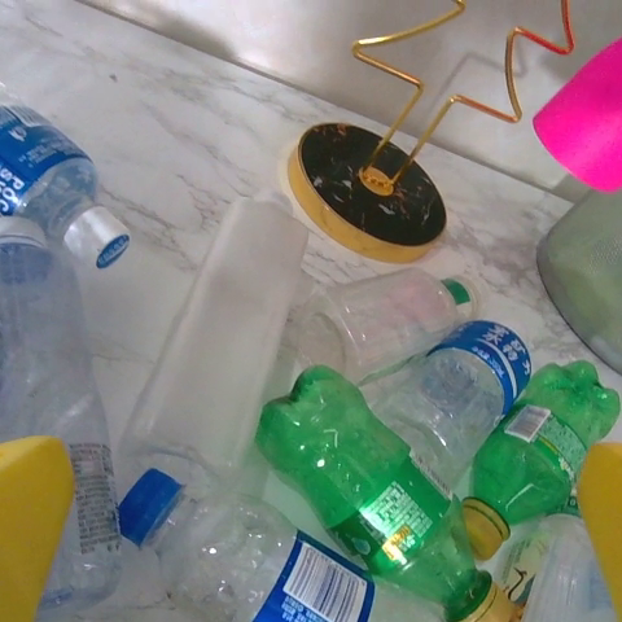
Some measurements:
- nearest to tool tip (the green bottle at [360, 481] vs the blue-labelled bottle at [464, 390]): the green bottle
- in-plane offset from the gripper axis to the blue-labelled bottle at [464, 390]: right 8.3 cm, down 11.9 cm
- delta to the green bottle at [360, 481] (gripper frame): right 1.7 cm, down 12.1 cm, forward 10.5 cm
